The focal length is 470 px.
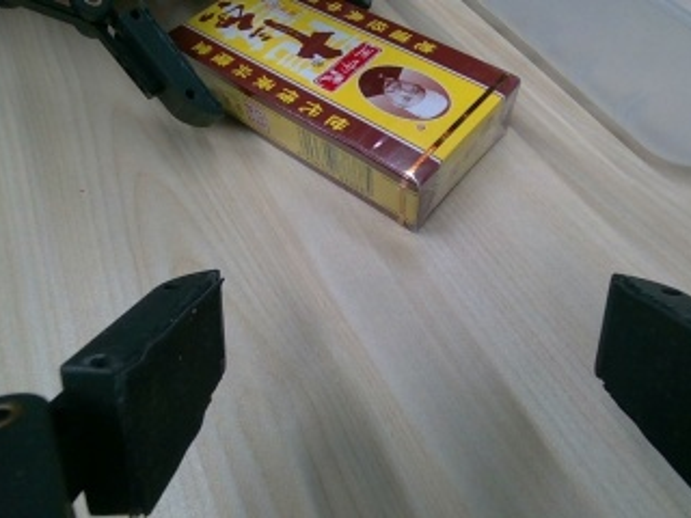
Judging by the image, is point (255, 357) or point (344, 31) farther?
point (344, 31)

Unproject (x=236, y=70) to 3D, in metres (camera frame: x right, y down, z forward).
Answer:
(-0.038, -0.065, 0.164)

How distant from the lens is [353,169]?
0.150m

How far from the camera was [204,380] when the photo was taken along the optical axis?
82 millimetres

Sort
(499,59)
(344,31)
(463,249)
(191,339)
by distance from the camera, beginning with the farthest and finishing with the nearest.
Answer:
1. (499,59)
2. (344,31)
3. (463,249)
4. (191,339)

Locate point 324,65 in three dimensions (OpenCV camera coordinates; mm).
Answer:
(-7, -66, 161)

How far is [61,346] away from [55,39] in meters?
0.162

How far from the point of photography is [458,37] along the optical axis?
0.203 m

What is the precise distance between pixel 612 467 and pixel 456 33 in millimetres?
178

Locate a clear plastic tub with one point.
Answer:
(685, 74)

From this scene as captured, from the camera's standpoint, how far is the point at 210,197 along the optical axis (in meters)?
0.169

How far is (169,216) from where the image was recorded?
6.53 inches

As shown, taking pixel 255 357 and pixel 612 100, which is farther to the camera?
pixel 612 100

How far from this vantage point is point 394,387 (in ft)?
0.423

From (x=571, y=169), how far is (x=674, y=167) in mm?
36

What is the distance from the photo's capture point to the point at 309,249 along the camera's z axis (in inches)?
6.07

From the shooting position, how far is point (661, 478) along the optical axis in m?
0.112

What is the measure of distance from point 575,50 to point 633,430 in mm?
127
